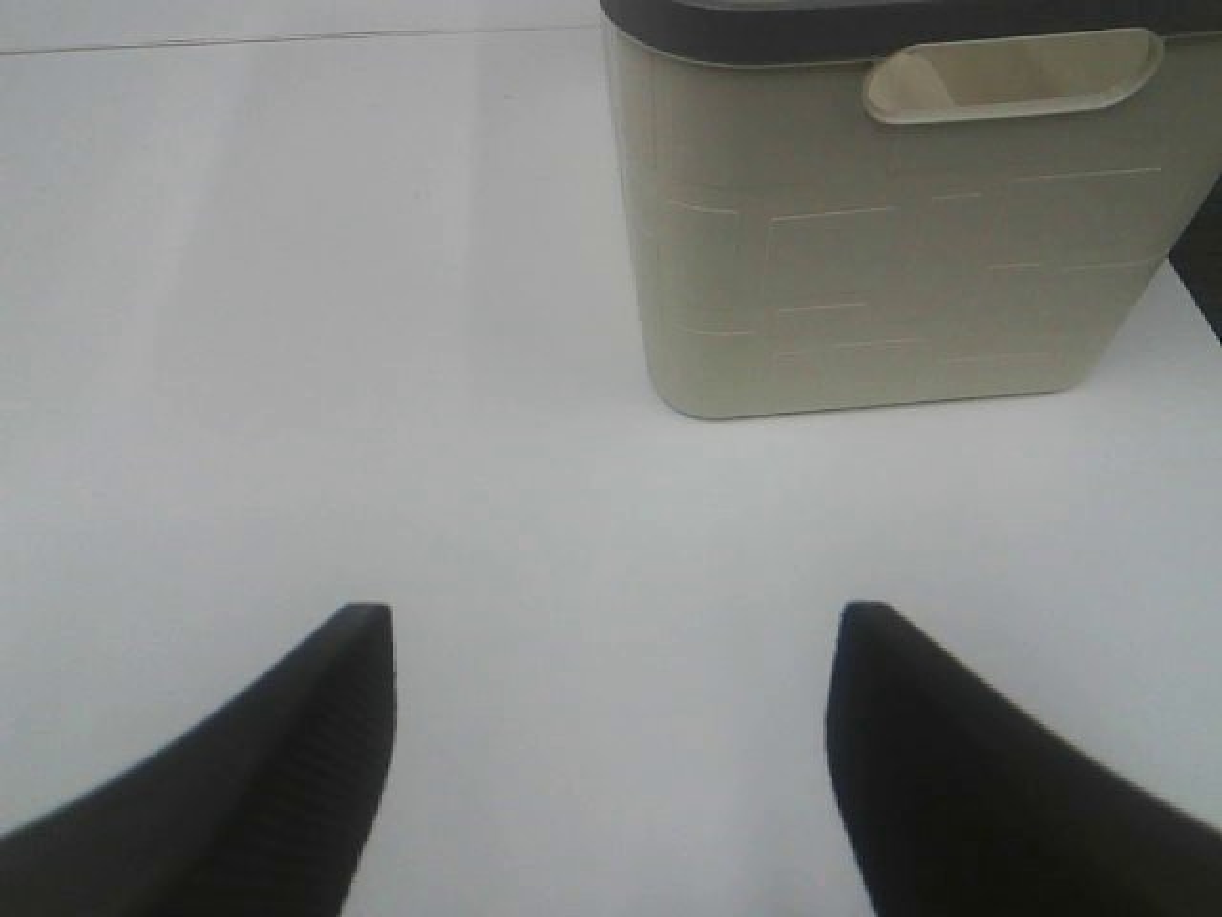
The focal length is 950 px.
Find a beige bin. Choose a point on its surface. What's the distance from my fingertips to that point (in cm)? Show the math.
Where the fingertips would meet: at (613, 673), depth ~ 12.0 cm
Beige bin: at (898, 201), depth ~ 33.3 cm
Ahead = object depth - fingertip depth = 33.3 - 12.0 = 21.3 cm
Right of the fingertips ~ 9.9 cm
Down from the fingertips ~ -10.9 cm
Distance = sqrt(ahead**2 + right**2 + down**2) = sqrt(21.3**2 + 9.9**2 + (-10.9)**2) = 25.9 cm
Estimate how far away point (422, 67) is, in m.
0.641
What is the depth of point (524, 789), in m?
0.347
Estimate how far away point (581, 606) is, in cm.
39.1
